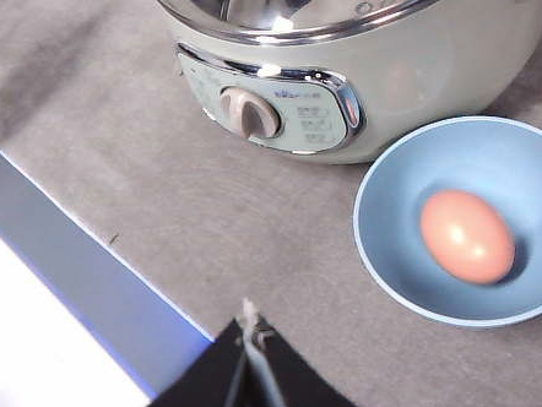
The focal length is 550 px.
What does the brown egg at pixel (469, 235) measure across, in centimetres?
I'd put it at 6cm.
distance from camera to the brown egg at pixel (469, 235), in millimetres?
It's about 304mm away.
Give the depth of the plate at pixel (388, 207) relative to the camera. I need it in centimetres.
It's roughly 33cm from the lens.
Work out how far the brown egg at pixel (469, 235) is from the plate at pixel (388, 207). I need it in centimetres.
Just about 5cm.
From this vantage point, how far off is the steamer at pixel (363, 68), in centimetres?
It's about 29cm away.
